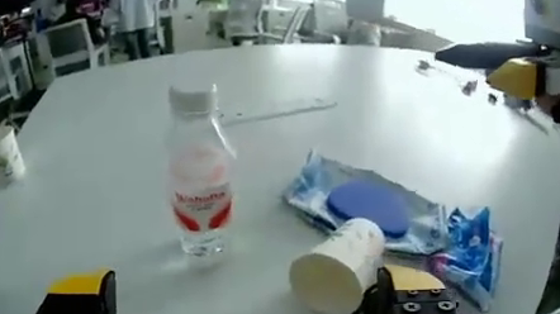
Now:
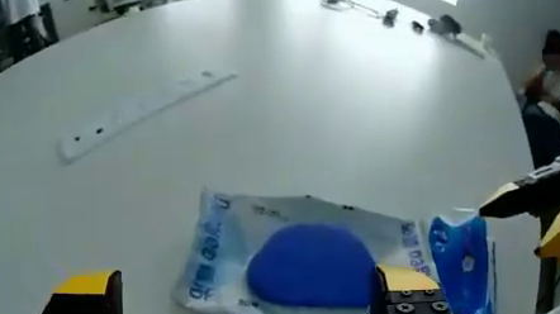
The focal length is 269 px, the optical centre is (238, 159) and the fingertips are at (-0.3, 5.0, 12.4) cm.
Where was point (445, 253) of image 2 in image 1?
[458, 231]
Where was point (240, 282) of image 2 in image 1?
[322, 201]
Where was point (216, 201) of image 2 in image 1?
[317, 158]
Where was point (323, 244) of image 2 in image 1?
[377, 199]
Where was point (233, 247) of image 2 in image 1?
[323, 185]
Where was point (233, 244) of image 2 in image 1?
[323, 184]
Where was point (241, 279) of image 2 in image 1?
[324, 200]
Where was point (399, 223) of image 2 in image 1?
[427, 202]
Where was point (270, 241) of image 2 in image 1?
[343, 185]
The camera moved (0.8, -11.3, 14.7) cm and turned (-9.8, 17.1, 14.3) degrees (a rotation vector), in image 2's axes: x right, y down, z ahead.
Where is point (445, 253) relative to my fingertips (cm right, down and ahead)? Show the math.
Match in image 1: (458, 231)
Lens distortion: too large to triangulate
Depth ≈ 19.4 cm
Right of the camera ≈ 20.3 cm
Down from the camera ≈ 9.3 cm
Offset = (right, down, depth) - fingertips = (20.3, 9.3, 19.4) - (-0.3, 5.0, 12.4) = (20.6, 4.3, 7.0) cm
Between the fingers? no
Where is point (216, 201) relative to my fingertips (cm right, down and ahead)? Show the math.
Match in image 1: (317, 158)
Lens distortion: small
Without the rotation = (317, 158) rotated by (9.8, -17.1, -14.3) degrees = (228, 103)
Shift in y = 103 - 201 = -98 px
Pixels from centre = 103 - 159 = -56 px
Depth = (focal length × move down - pixels from centre × move ahead) / shift = (269 × (-11.3) - (-56) × 14.7) / (-98) = (-3039.7 - (-823.2)) / (-98) = -2216.5 / (-98) = 22.6 cm
Right of the camera ≈ -1.9 cm
Down from the camera ≈ 3.7 cm
Offset = (right, down, depth) - fingertips = (-1.9, 3.7, 22.6) - (-0.3, 5.0, 12.4) = (-1.6, -1.3, 10.2) cm
Between the fingers? no
